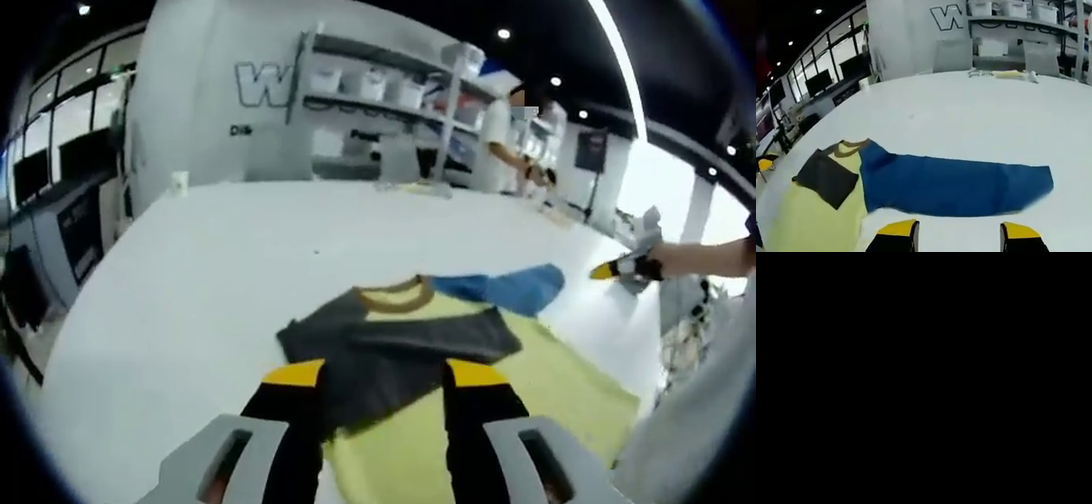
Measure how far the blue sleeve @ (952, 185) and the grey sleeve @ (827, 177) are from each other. They're about 0.302 meters apart.
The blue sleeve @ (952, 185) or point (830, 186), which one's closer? The blue sleeve @ (952, 185) is closest.
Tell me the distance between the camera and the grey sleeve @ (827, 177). It's 0.316 meters away.
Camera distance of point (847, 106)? Depth: 0.842 meters.
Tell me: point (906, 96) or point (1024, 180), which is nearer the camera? Point (1024, 180) is closer.
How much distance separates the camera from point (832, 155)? 0.402 meters from the camera.
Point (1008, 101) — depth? Close to 0.449 meters.
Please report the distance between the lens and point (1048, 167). About 0.201 meters from the camera.
